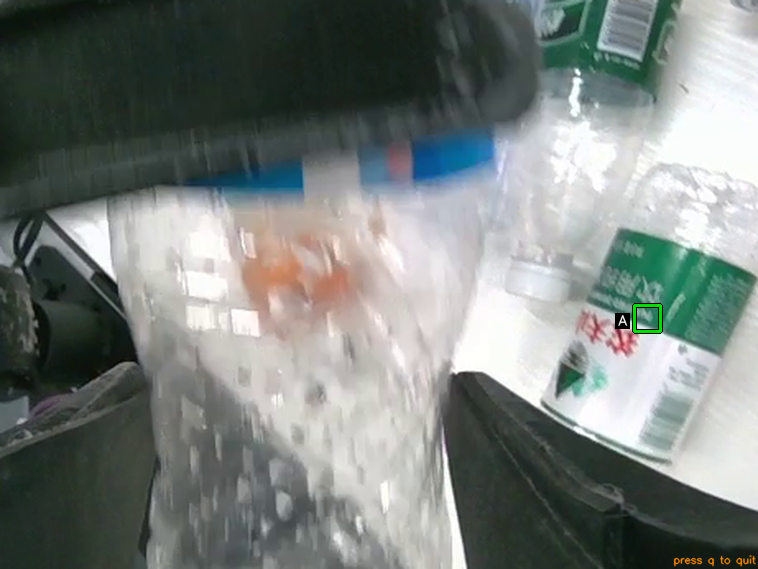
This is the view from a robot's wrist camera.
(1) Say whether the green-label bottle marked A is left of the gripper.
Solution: nope
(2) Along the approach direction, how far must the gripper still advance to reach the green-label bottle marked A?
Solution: roughly 104mm
